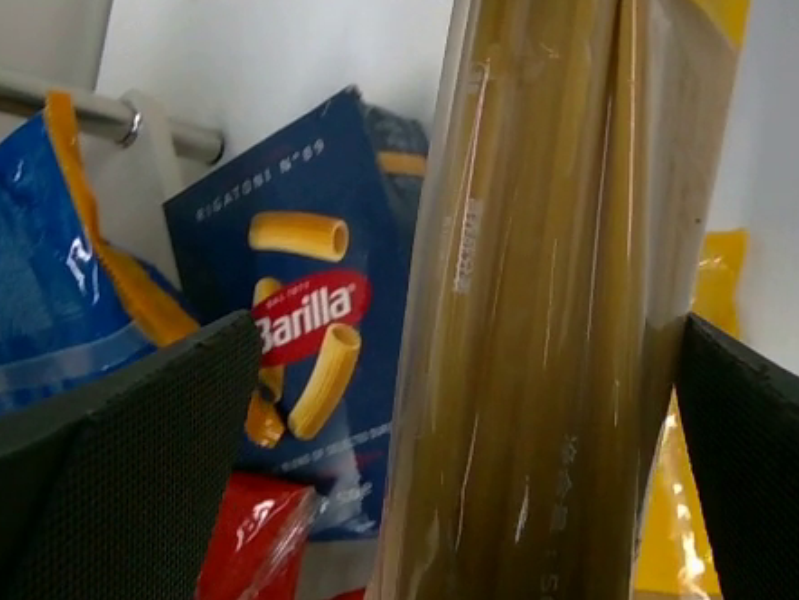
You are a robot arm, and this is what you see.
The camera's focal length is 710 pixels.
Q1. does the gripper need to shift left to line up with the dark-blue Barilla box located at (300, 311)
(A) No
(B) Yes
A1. (B)

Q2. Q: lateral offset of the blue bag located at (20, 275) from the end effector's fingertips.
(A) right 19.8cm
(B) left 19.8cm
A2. (B)

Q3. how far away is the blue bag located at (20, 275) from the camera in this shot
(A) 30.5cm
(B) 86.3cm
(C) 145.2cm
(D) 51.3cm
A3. (A)

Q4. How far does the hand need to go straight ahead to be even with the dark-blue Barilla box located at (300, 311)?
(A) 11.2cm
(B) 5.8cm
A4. (A)

